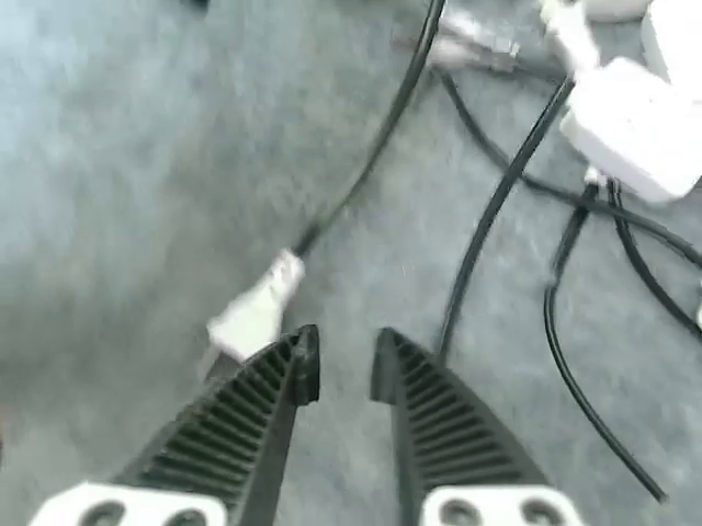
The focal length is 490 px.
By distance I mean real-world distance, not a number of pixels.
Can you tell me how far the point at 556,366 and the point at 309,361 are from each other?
0.115 metres

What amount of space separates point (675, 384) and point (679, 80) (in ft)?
0.391

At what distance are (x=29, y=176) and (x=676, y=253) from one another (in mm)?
260

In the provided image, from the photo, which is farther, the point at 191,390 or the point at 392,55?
the point at 392,55

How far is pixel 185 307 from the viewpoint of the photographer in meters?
0.187

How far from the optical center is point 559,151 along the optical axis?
209mm

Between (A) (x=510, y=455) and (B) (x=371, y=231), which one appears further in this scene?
(B) (x=371, y=231)

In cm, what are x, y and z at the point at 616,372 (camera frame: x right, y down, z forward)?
(9.8, 4.2, 19.0)

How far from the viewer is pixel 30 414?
0.579ft

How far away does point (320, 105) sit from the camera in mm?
207

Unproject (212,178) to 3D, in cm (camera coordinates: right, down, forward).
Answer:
(-6.0, -3.4, 19.8)

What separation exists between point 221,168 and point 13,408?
0.115 metres

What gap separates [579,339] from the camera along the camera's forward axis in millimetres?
192

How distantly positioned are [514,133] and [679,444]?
0.136 m

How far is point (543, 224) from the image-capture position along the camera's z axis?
0.661 feet

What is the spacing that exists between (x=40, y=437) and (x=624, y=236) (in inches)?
9.17

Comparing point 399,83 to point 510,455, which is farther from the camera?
point 399,83

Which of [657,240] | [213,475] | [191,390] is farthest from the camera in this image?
[657,240]

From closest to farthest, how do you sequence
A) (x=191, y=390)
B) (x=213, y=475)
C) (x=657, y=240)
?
1. (x=213, y=475)
2. (x=191, y=390)
3. (x=657, y=240)

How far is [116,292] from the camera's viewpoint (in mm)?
187

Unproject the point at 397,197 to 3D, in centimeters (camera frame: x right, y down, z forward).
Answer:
(1.4, -2.7, 20.1)

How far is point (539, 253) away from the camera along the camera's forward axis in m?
0.199

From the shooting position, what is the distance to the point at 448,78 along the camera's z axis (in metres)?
0.211
